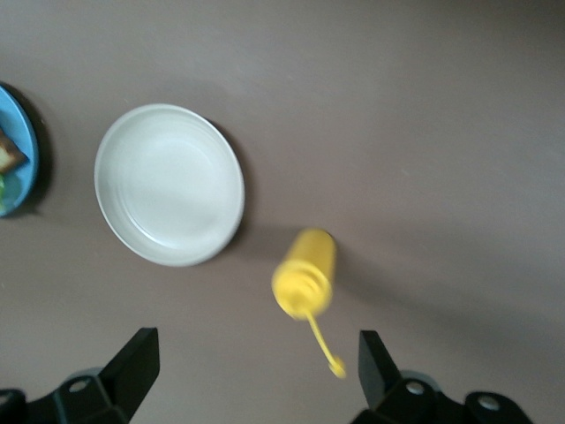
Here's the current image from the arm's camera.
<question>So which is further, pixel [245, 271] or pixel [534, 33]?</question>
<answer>pixel [245, 271]</answer>
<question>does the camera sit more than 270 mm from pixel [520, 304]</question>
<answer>Yep</answer>
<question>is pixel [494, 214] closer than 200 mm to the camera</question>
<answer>Nope</answer>
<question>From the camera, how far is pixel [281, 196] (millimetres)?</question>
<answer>421</answer>
